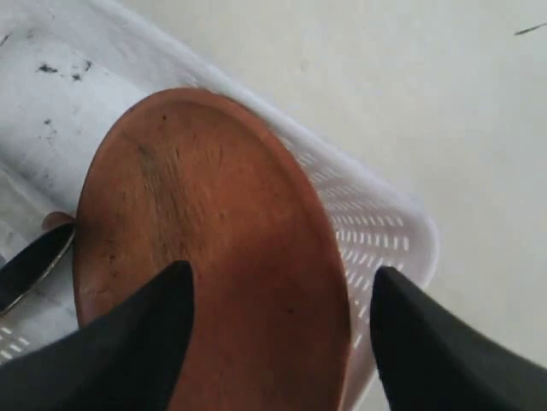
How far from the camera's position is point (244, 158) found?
0.412 feet

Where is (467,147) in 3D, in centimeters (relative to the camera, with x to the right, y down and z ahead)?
(11.3, -2.4, 24.5)

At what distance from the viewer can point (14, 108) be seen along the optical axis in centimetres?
21.6

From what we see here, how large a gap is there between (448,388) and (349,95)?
189 millimetres

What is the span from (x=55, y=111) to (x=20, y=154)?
2.8 cm

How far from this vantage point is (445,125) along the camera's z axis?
0.803ft

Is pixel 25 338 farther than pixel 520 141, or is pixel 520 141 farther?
pixel 520 141

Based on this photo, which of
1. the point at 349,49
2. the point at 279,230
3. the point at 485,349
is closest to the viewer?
the point at 485,349

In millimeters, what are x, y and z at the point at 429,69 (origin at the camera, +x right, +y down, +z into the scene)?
(91, -69, 246)

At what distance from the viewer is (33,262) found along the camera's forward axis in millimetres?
187

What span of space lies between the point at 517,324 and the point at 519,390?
21.2 centimetres

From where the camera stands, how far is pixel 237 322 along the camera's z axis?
12.6 cm

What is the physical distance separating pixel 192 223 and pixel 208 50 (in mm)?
128

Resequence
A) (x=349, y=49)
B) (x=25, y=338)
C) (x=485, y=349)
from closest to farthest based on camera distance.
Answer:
(x=485, y=349), (x=25, y=338), (x=349, y=49)

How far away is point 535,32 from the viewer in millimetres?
257

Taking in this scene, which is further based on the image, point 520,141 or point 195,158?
point 520,141

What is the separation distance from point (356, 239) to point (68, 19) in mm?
191

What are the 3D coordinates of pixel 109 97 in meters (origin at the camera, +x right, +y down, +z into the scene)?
(-0.085, -0.048, 0.222)

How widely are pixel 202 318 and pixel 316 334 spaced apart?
3.9 cm

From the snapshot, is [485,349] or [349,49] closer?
[485,349]

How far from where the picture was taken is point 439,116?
0.803 feet

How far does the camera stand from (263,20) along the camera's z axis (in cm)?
23.7

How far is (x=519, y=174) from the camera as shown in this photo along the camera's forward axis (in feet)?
0.813
